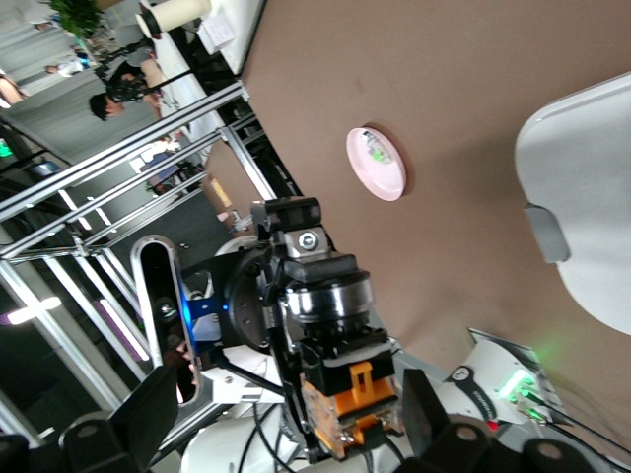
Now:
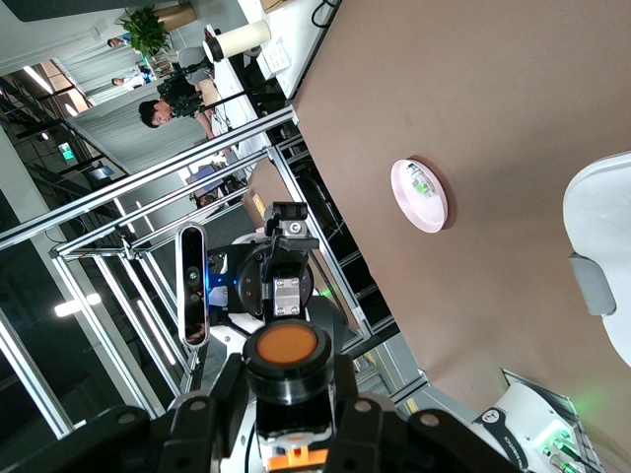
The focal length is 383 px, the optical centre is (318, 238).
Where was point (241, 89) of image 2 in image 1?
[186, 67]
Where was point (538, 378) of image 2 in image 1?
[503, 333]
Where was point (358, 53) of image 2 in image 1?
[302, 18]
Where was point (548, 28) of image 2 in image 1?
out of view
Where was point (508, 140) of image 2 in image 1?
[459, 98]
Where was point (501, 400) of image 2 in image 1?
[469, 358]
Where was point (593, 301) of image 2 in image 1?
[547, 248]
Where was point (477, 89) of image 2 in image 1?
[425, 46]
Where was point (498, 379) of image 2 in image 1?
[465, 339]
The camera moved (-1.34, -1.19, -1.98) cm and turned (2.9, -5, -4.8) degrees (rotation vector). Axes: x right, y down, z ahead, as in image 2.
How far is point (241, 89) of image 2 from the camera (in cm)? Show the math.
In image 1: (186, 67)
Lens distortion: small
With the camera's turn undone = (186, 67) rotated by (-2.9, 5, 4.8) degrees = (238, 85)
Shift in y = 85 - 89 = -4 px, too small to triangulate
Depth by eye ≈ 210.5 cm
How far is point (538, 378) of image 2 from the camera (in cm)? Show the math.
In image 1: (503, 333)
Lens distortion: small
With the camera's turn undone = (503, 333) rotated by (-2.9, 5, 4.8) degrees = (539, 377)
Shift in x = 539 - 538 = 1 px, too small to triangulate
Depth by eye ≈ 81.5 cm
